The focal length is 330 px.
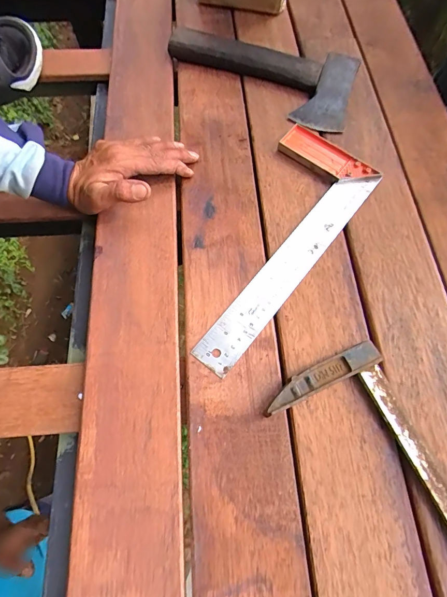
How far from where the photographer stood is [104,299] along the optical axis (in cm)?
33.7

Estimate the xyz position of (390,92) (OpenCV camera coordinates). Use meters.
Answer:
(0.228, -0.280, 0.460)

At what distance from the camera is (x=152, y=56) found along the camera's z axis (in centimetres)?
48.9

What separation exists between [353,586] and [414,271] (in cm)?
29.0

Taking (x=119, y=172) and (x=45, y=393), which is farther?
(x=119, y=172)

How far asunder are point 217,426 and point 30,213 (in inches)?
13.14

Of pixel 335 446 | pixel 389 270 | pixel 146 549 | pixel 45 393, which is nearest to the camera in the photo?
pixel 146 549

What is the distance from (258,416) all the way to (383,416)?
4.28 inches

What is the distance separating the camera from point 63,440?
1.048 feet

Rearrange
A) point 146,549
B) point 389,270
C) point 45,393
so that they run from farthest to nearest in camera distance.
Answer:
1. point 389,270
2. point 45,393
3. point 146,549

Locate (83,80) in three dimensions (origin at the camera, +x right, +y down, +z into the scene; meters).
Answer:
(-0.216, -0.335, 0.514)

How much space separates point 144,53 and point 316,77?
0.822 ft

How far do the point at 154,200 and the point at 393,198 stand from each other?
11.05 inches

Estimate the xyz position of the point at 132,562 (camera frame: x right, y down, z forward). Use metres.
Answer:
(-0.070, 0.202, 0.252)

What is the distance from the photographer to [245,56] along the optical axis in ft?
1.510

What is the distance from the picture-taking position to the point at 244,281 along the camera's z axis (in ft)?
1.146

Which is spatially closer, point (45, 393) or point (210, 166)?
point (45, 393)

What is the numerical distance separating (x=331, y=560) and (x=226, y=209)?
0.343 meters

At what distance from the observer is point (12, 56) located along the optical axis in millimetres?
476

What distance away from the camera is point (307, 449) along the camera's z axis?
0.288 m

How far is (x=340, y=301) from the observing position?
1.123ft

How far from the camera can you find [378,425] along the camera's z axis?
0.970ft

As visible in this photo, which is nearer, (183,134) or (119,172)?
(119,172)
